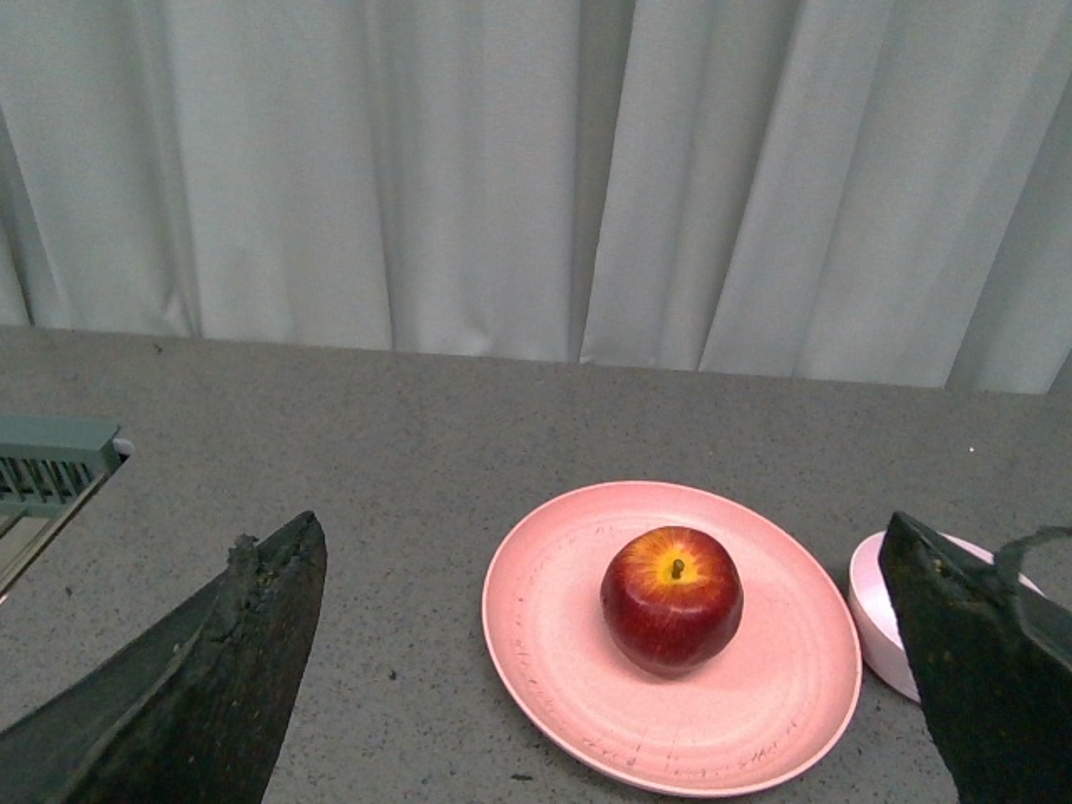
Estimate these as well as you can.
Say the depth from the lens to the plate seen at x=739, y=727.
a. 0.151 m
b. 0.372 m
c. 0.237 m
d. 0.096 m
b
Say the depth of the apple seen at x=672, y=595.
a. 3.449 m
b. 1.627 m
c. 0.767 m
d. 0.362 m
d
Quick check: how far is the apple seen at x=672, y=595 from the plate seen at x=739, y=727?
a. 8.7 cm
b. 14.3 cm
a
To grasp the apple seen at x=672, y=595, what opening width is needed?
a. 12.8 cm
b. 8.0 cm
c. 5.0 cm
b
